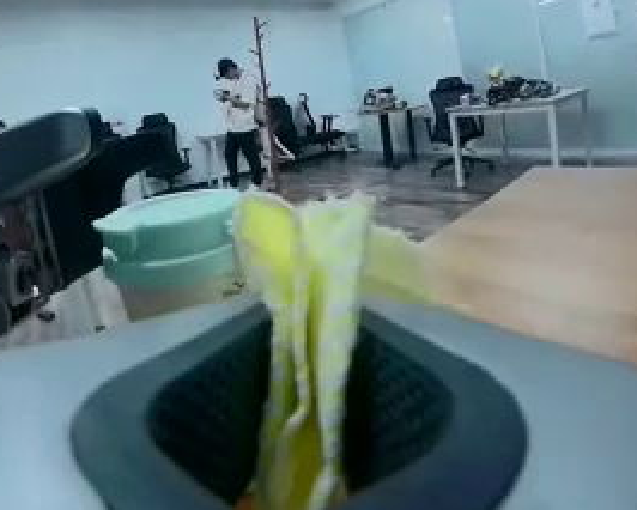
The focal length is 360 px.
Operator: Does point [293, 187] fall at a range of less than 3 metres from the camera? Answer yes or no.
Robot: no
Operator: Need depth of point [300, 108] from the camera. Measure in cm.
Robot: Approximately 524.7 centimetres.
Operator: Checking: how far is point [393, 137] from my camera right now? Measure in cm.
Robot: 519.5 centimetres, roughly.
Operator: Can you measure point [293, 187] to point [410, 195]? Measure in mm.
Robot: Around 1416 millimetres, point to point.
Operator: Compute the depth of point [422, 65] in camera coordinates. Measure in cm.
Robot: Roughly 443.2 centimetres.
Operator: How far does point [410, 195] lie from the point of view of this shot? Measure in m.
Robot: It's 3.356 metres away.
